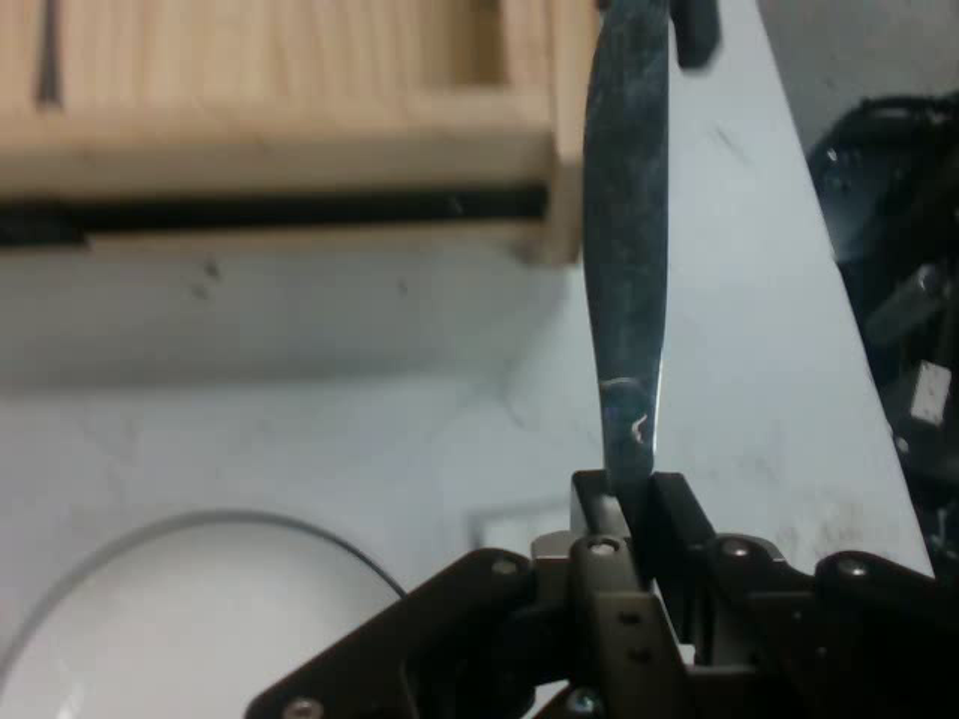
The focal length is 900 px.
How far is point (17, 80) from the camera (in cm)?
42.1
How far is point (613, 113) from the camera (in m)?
0.161
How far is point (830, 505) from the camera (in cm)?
35.2
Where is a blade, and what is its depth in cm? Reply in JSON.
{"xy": [627, 111], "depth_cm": 16.0}
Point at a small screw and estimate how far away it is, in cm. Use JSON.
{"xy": [734, 547], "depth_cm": 13.8}
